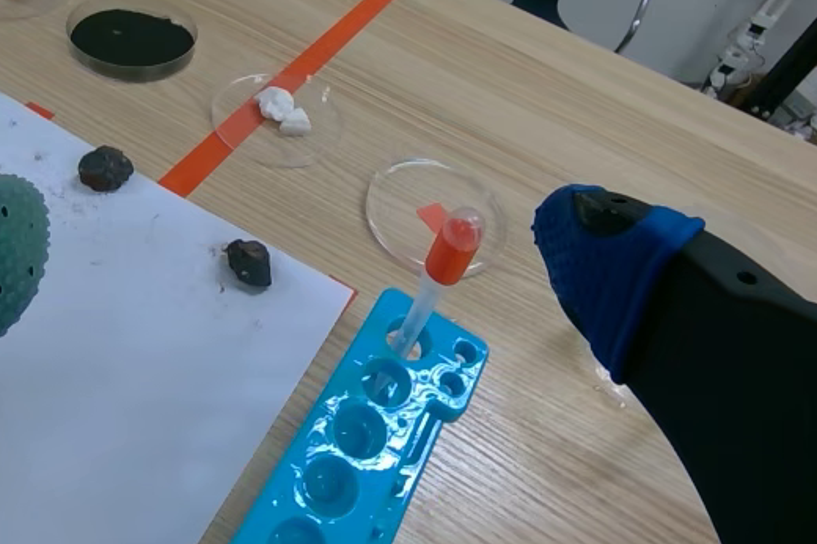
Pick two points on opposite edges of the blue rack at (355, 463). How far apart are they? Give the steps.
True span ≈ 4.4 cm
Opposite edges: (301, 426), (413, 494)
Span in the image = √((413 − 301)² + (494 − 426)²) = 131 px
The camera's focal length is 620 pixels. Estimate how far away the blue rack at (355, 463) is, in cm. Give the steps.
Depth = focal length × true span / span in the image = 620 × 4.4 / 131 = 20.8 cm
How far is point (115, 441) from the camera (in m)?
0.258
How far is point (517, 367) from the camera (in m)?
0.325
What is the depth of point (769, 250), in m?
0.430
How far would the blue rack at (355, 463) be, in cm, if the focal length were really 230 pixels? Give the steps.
Depth = focal length × true span / span in the image = 230 × 4.4 / 131 = 7.7 cm
